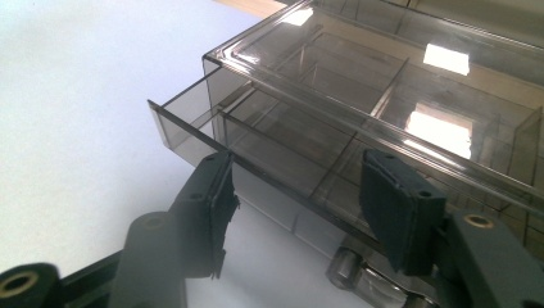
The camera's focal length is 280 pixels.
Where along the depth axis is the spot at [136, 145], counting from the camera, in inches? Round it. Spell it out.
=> nine inches
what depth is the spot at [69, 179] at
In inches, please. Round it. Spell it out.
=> eight inches
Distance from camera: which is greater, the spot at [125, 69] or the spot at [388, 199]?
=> the spot at [125, 69]
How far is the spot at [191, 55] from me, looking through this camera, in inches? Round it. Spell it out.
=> twelve inches
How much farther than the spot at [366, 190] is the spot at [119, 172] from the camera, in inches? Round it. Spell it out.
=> five inches
